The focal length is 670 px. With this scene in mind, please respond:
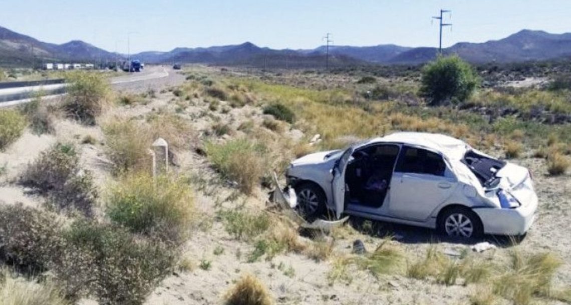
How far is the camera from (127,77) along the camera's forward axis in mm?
57000

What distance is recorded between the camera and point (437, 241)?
10883mm

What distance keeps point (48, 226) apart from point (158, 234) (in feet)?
5.35

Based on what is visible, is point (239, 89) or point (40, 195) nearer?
point (40, 195)

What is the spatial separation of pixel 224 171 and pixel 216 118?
8691mm

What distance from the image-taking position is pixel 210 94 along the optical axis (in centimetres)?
2962

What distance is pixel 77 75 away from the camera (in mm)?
16000

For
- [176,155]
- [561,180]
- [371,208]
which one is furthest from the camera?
[561,180]

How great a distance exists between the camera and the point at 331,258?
8.95 m

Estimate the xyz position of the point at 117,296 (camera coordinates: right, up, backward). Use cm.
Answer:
(-148, -127, -589)

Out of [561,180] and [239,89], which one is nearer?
[561,180]

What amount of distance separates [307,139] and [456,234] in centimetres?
1030

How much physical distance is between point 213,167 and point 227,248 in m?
4.77

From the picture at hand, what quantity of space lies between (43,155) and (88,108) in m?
6.18

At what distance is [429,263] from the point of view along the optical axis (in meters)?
8.98

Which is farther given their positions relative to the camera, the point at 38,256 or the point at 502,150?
the point at 502,150

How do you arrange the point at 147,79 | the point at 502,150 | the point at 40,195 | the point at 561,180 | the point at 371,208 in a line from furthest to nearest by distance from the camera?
the point at 147,79
the point at 502,150
the point at 561,180
the point at 371,208
the point at 40,195

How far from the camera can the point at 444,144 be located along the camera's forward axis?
11773mm

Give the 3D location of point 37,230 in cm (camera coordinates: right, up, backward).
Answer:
(-237, -74, -639)

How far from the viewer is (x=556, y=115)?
111 feet

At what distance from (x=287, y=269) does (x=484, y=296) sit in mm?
2357

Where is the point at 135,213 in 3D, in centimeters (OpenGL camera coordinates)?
(-182, -74, -812)

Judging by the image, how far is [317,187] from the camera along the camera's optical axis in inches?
465
